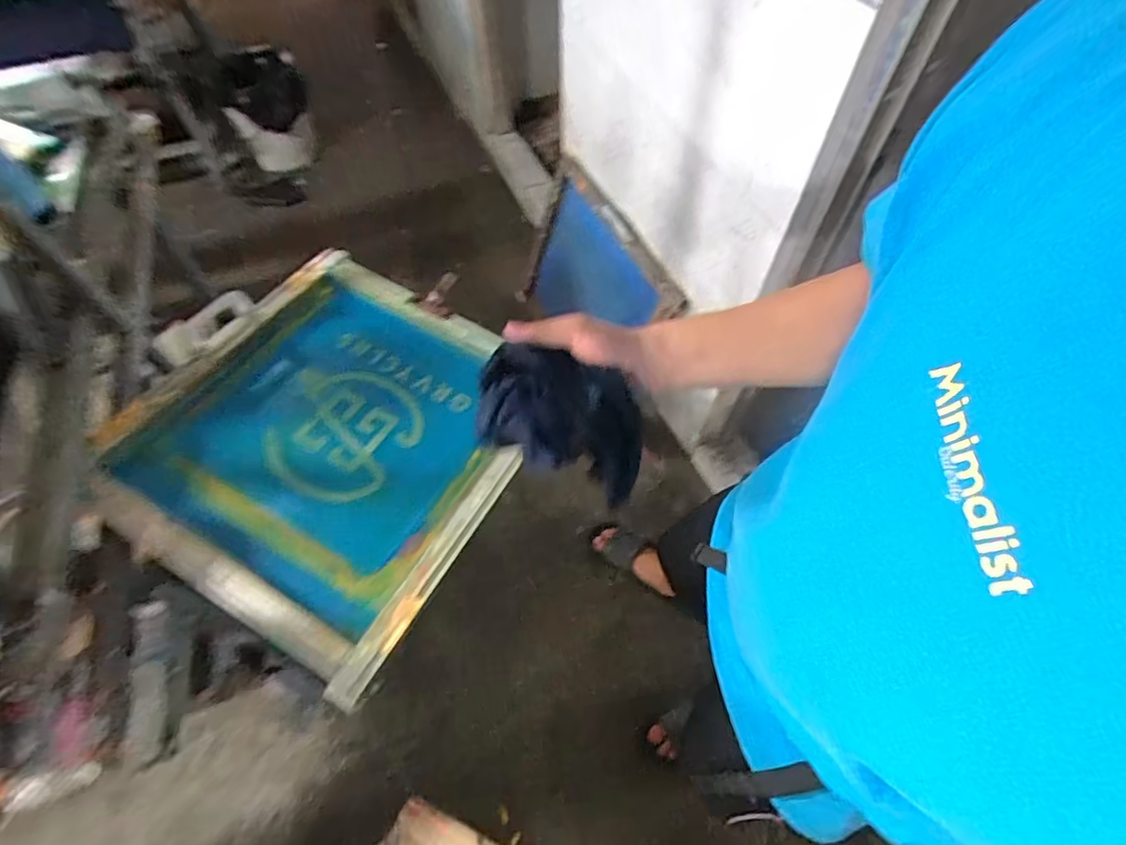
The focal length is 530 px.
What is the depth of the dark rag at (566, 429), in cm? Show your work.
Endpoints: (480, 372), (642, 455)
Actual span: about 16.4 cm
Span in pixels = sqrt((642 - 480)^2 + (455 - 372)^2) = 182 px
Distance = focal length * actual span / span in pixels = 530 * 16.4 / 182 = 47.8 cm
